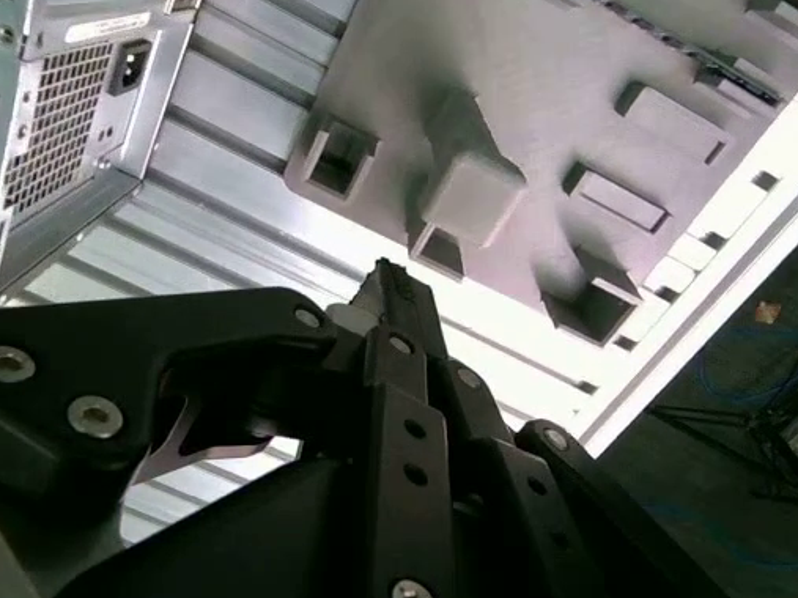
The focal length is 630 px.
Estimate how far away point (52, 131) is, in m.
0.251
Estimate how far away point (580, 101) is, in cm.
31.9
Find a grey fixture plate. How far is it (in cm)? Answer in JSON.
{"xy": [546, 68], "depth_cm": 31.3}
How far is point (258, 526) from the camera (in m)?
0.075
